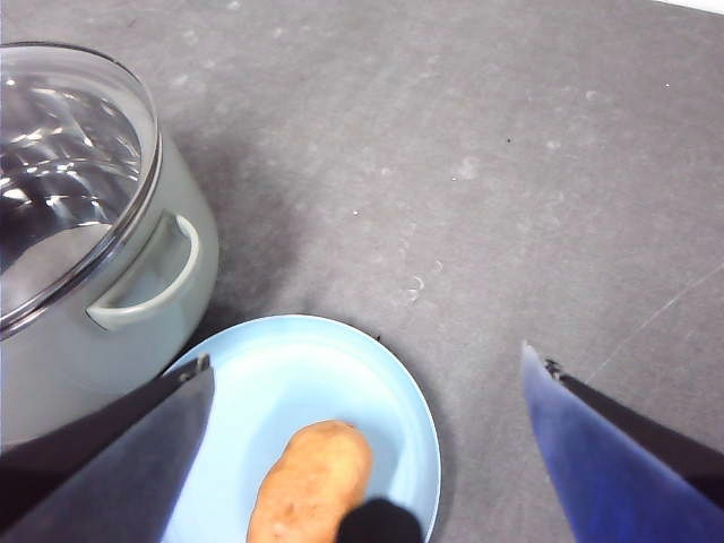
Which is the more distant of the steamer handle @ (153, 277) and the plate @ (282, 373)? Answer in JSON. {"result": "plate"}
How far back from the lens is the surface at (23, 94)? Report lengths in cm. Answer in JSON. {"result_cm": 34.7}
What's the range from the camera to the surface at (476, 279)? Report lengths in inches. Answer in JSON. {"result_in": 16.0}
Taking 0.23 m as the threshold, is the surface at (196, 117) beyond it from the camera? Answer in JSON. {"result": true}
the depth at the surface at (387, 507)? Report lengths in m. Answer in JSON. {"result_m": 0.317}
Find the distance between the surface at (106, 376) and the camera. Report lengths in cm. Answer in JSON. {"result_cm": 30.6}
